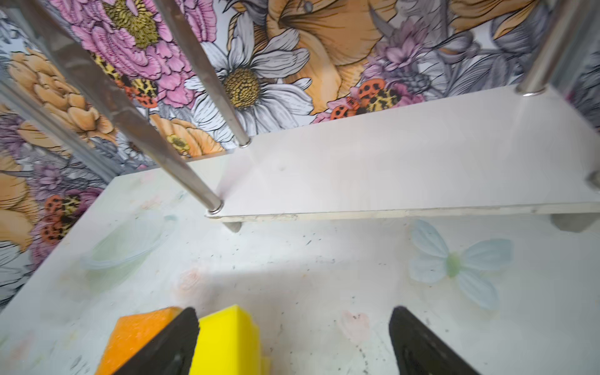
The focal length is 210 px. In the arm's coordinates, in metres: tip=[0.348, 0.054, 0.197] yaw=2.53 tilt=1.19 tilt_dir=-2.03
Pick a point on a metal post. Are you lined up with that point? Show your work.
Metal post: at (173, 17)
Where the gripper would land if it went straight down: (358, 358)
Offset right in the image ≈ -0.148 m
Offset up in the image ≈ 0.344 m
Image right, in the arm's axes = (cos(yaw), sin(yaw)) = (cos(2.53), sin(2.53)) = (-0.819, 0.574)
Image up, in the arm's axes = (-sin(yaw), cos(yaw)) = (-0.574, -0.819)
Move = offset right * image right + offset up * image up = -0.148 * (-0.819, 0.574) + 0.344 * (-0.574, -0.819) = (-0.076, -0.367) m
Target = tip + move = (0.348, 0.054) + (-0.076, -0.367) = (0.272, -0.313) m
Length of the move = sqrt((-0.076)^2 + (-0.367)^2) = 0.375 m
Lined up (within 0.02 m)? 0.375 >= 0.02, so no
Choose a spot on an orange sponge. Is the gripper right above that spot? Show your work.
Orange sponge: at (136, 330)
Where the gripper would land if it went straight down: (358, 358)
Offset right in the image ≈ -0.209 m
Offset up in the image ≈ 0.019 m
Image right, in the arm's axes = (cos(yaw), sin(yaw)) = (cos(2.53), sin(2.53)) = (-0.819, 0.574)
Image up, in the arm's axes = (-sin(yaw), cos(yaw)) = (-0.574, -0.819)
Move = offset right * image right + offset up * image up = -0.209 * (-0.819, 0.574) + 0.019 * (-0.574, -0.819) = (0.160, -0.136) m
Target = tip + move = (0.348, 0.054) + (0.160, -0.136) = (0.508, -0.082) m
Length of the move = sqrt(0.160^2 + (-0.136)^2) = 0.210 m
Lined up (within 0.02 m)? 0.210 >= 0.02, so no
